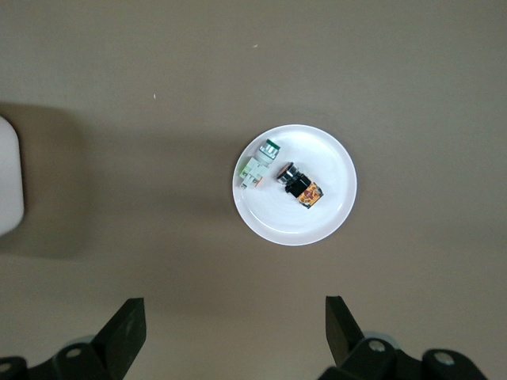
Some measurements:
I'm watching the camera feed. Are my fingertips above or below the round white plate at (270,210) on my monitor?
below
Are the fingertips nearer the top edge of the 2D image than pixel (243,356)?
yes
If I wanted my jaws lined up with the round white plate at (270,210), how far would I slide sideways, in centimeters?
right by 4 centimeters
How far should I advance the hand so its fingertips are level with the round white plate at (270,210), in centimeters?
32 centimeters
